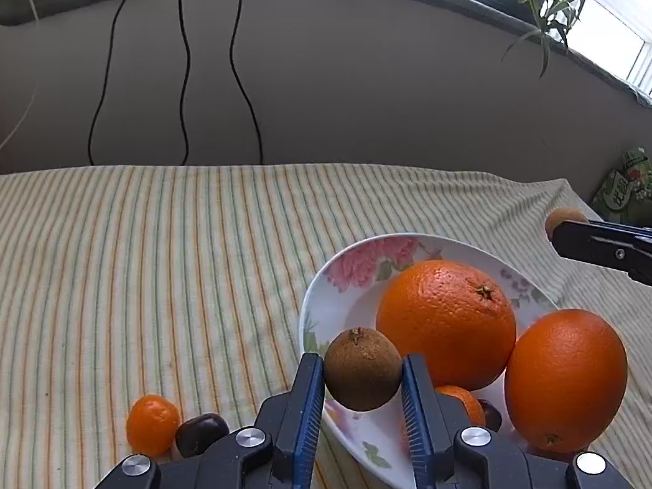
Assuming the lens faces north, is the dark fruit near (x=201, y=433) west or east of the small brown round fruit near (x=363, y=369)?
west
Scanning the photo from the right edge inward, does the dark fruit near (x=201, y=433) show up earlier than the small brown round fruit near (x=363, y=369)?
no
